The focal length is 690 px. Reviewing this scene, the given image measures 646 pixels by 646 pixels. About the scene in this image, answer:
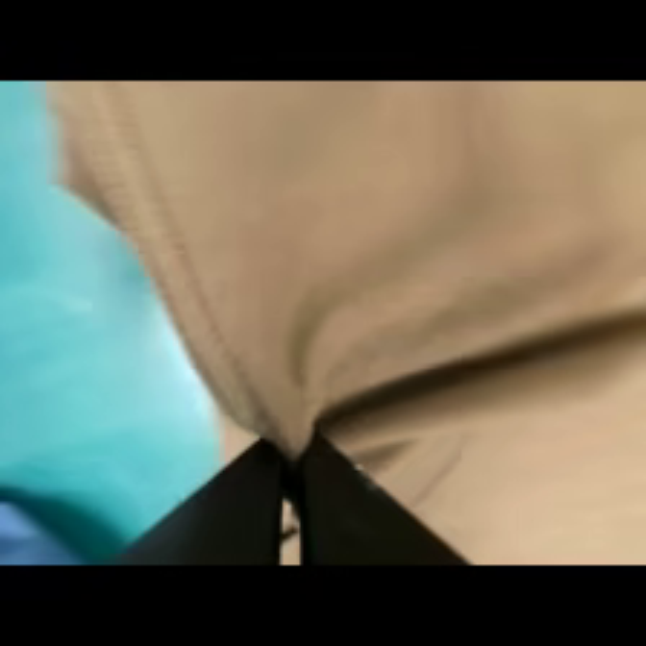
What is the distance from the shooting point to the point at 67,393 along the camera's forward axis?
9.95 inches

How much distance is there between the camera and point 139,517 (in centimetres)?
27.9

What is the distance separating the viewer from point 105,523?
28.0cm

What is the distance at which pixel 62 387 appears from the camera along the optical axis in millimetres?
251
